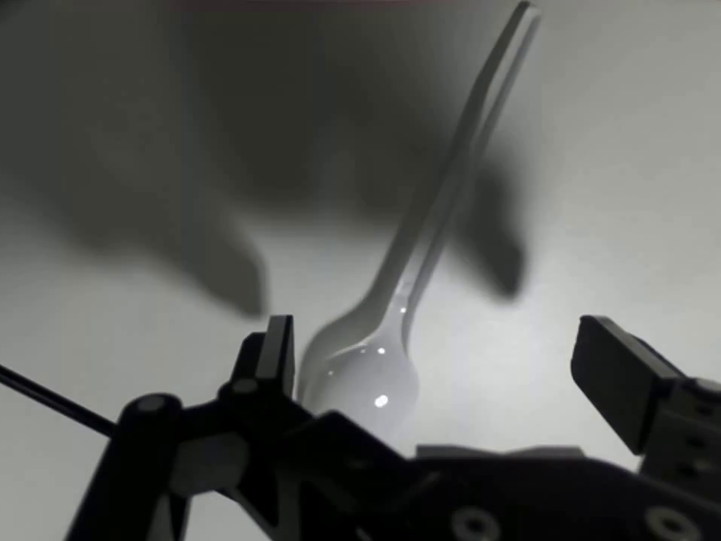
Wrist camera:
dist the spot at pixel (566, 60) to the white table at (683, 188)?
The distance is about 62 mm.
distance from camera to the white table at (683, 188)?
Approximately 182 mm.
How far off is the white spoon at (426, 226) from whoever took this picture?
Approximately 175 mm.
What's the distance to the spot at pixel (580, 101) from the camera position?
Approximately 168 mm.
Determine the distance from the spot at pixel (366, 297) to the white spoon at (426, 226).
It's about 32 mm.
